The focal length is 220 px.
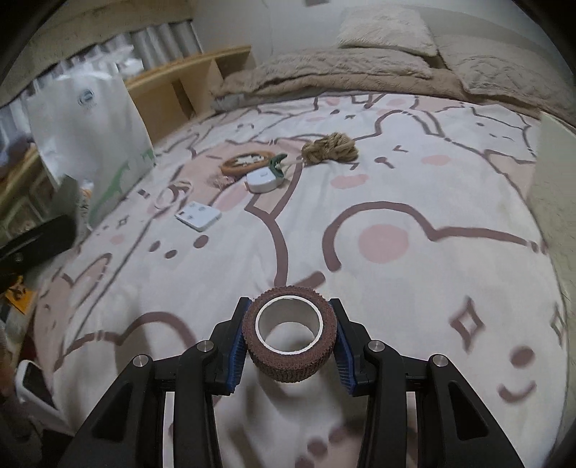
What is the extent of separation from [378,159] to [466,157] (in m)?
0.13

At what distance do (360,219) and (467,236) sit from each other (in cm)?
10.2

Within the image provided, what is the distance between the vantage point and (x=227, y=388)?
6.4 cm

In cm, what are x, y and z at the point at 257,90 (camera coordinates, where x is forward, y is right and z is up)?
(66.0, -11.8, 57.4)

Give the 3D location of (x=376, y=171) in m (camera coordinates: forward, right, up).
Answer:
(0.245, 0.105, 0.093)

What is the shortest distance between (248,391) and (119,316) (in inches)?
7.00

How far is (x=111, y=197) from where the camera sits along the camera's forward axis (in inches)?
14.61

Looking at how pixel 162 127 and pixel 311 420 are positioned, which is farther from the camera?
pixel 162 127

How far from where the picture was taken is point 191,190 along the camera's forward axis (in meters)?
0.35

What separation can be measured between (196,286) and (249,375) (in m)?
0.10

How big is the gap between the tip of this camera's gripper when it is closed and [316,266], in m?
0.05

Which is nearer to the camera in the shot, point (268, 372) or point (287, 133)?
point (268, 372)

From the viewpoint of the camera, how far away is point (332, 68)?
1.784 feet

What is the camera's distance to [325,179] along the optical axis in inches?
10.39

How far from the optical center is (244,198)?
0.945 feet

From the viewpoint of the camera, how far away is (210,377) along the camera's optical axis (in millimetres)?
65

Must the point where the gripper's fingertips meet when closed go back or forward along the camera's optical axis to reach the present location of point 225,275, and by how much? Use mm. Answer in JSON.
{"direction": "forward", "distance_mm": 66}

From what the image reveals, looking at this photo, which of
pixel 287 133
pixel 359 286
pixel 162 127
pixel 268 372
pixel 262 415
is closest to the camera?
pixel 268 372

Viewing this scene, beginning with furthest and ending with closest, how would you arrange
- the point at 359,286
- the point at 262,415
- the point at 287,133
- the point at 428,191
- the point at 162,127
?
the point at 162,127, the point at 287,133, the point at 428,191, the point at 359,286, the point at 262,415

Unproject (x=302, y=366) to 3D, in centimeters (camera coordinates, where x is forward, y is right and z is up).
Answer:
(7.6, 0.5, -4.5)

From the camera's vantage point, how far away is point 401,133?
297mm

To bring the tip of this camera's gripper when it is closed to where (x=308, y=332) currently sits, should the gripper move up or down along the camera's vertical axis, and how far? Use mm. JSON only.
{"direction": "down", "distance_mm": 19}

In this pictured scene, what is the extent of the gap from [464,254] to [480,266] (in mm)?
18

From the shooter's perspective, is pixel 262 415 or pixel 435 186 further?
pixel 435 186

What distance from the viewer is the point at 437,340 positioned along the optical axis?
0.10 meters

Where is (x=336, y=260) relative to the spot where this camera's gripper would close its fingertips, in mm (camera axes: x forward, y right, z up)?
(44, 35, 27)

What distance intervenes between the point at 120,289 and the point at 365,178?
1.082ft
